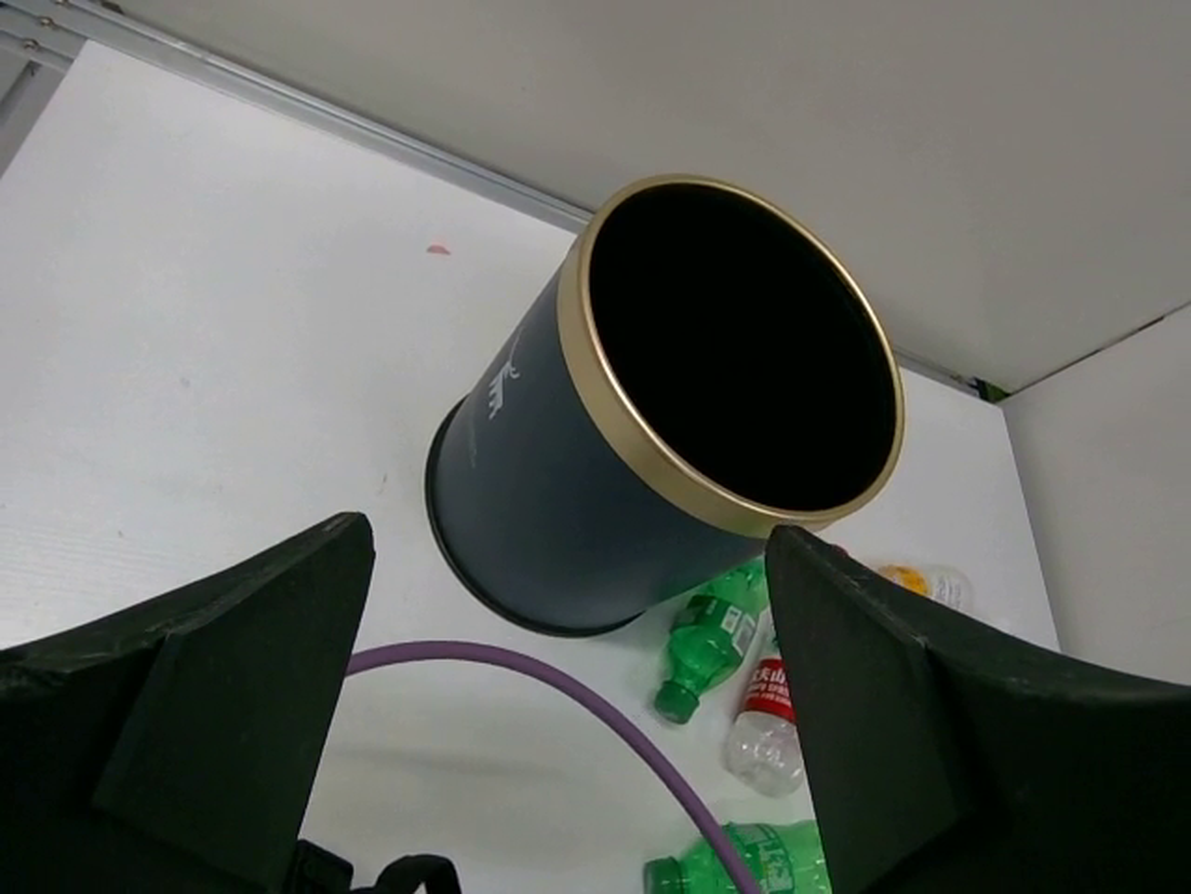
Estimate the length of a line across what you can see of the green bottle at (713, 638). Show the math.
Physical size: about 6.1 cm
Edges: (675, 619), (745, 654)
Apparent size = sqrt((745 - 675)^2 + (654 - 619)^2) = 78 px
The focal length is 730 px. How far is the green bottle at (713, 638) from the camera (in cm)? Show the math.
Depth = focal length * physical size / apparent size = 730 * 6.1 / 78 = 57.1 cm
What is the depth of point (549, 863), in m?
0.497
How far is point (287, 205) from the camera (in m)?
0.611
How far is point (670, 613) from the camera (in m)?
0.620
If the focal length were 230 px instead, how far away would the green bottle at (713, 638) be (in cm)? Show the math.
Depth = focal length * physical size / apparent size = 230 * 6.1 / 78 = 18.0 cm
